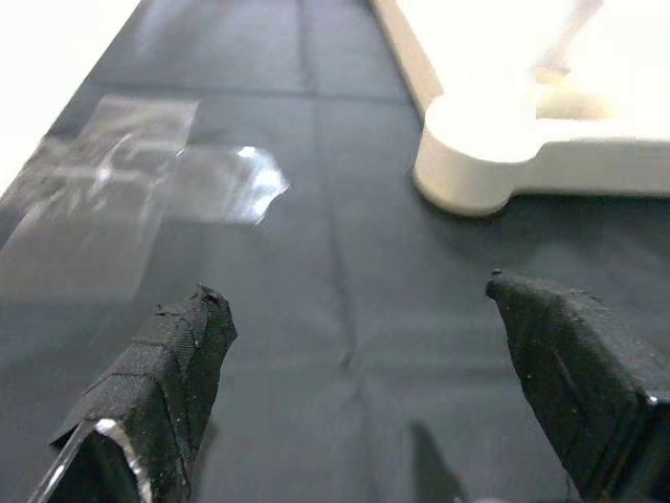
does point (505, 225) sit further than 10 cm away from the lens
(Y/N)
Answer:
Y.
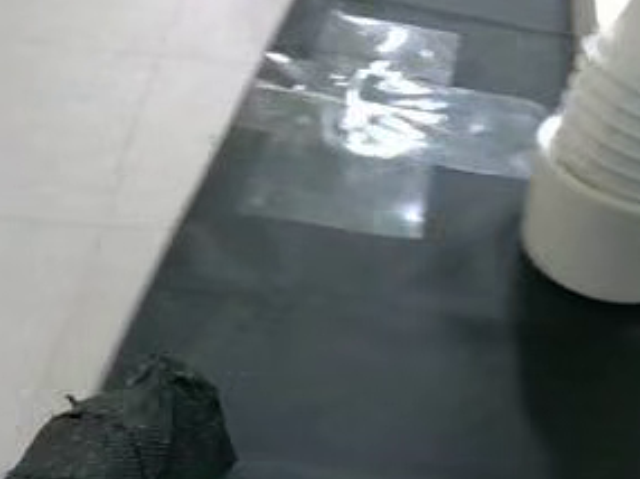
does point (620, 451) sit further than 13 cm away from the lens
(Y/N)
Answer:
Y.
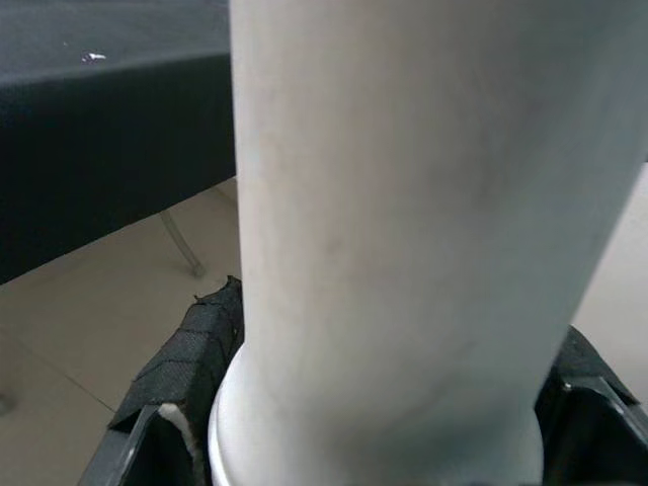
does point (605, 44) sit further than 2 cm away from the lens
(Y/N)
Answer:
Y.
